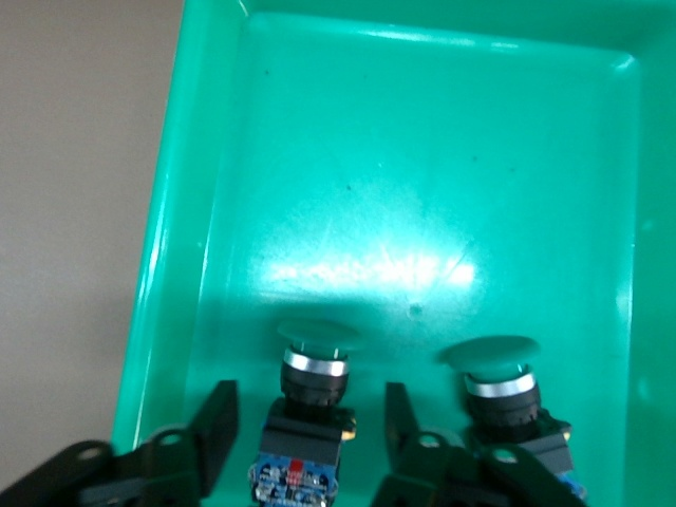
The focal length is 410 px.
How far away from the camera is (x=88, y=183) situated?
0.206 m

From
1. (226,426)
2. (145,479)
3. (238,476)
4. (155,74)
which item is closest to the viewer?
(145,479)

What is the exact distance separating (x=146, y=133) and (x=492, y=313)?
0.197m

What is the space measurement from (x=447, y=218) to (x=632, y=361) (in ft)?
0.371

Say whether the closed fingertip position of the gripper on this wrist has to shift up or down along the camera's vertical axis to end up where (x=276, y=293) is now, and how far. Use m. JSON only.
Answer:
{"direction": "up", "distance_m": 0.041}

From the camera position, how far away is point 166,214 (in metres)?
0.177

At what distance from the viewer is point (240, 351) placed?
198 millimetres

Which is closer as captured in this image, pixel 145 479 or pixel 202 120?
pixel 145 479

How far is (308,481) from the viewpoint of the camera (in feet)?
0.530

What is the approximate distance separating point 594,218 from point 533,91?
0.239 ft

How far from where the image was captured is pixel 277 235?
0.204 m

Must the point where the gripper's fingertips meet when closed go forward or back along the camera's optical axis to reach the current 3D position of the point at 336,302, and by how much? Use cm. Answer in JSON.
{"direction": "forward", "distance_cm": 3.7}

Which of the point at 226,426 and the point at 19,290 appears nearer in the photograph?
the point at 226,426

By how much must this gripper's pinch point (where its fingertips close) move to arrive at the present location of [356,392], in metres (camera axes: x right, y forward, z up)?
(0.018, 0.032, -0.006)

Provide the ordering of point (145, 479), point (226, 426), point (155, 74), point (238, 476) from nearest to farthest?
point (145, 479)
point (226, 426)
point (238, 476)
point (155, 74)

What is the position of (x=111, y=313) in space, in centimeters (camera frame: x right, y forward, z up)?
(-11.3, 19.9, -2.8)

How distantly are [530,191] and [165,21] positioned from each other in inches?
8.31

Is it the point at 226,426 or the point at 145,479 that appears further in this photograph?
the point at 226,426

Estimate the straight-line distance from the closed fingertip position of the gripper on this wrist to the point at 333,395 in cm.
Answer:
1.1

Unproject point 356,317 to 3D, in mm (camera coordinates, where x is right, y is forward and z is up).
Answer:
(8, 200, -30)

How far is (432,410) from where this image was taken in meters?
0.195

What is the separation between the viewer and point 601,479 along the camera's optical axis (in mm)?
192

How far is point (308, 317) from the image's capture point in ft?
0.655

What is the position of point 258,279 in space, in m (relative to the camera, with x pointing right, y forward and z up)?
(-0.041, 0.202, -0.012)

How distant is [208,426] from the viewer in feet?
0.406

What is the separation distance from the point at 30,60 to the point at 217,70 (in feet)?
0.339

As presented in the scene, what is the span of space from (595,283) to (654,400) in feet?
0.190
